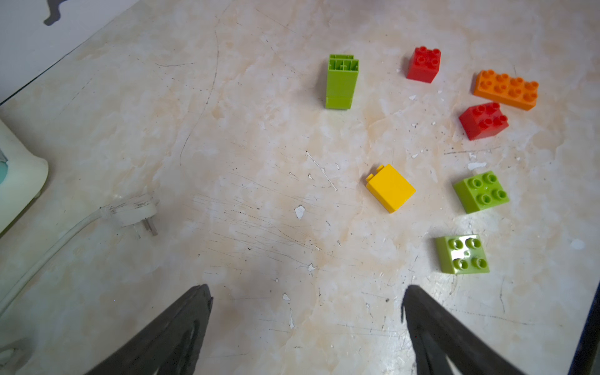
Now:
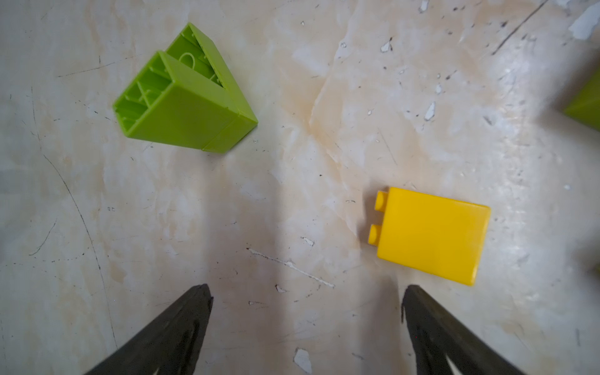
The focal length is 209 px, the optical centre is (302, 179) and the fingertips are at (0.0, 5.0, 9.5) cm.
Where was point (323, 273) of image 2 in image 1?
[335, 182]
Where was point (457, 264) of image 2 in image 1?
[395, 201]
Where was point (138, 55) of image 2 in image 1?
[310, 41]
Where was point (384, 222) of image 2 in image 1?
[377, 174]
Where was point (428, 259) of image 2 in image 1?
[387, 194]
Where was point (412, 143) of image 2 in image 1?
[402, 160]
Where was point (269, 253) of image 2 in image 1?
[315, 159]
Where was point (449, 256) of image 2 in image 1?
[393, 197]
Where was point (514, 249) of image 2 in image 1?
[413, 216]
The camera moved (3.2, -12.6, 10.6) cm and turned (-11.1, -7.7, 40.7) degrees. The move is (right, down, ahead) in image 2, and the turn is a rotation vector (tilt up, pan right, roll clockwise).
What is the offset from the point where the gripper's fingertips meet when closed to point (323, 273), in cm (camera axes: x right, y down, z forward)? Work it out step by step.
Match in image 1: (335, 182)
Lens distortion: small
Corrected for the turn = (335, 182) rotated by (11.1, 7.7, -40.7) degrees = (343, 110)
Parallax in y = 110 − 273 = -163 px
Pixels from centre = 110 − 179 = -69 px
Depth = (focal length × move down − pixels from centre × move ahead) ÷ parallax = (209 × (-12.6) − (-69) × 10.6) ÷ (-163) = (-2633.4 − (-731.4)) ÷ (-163) = -1902 ÷ (-163) = 11.7 cm
Right of the camera ≈ 1.2 cm
Down from the camera ≈ 4.9 cm
Offset = (right, down, depth) − fingertips = (1.2, 4.9, 11.7) − (0.0, 5.0, 9.5) = (1.2, -0.1, 2.2) cm
If I closed now, would that point be between the fingertips? no
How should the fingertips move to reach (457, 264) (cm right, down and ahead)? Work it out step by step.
Match in image 1: (395, 201)
Lens distortion: small
Corrected for the turn = (395, 201) rotated by (11.1, 7.7, -40.7) degrees = (408, 81)
Parallax in y = 81 − 264 = -183 px
Pixels from centre = 81 − 179 = -98 px
Depth = (focal length × move down − pixels from centre × move ahead) ÷ parallax = (209 × (-12.6) − (-98) × 10.6) ÷ (-183) = (-2633.4 − (-1038.8)) ÷ (-183) = -1594.6 ÷ (-183) = 8.7 cm
Right of the camera ≈ 6.5 cm
Down from the camera ≈ 3.3 cm
Offset = (right, down, depth) − fingertips = (6.5, 3.3, 8.7) − (0.0, 5.0, 9.5) = (6.5, -1.7, -0.8) cm
If I closed now, would that point be between the fingertips? no
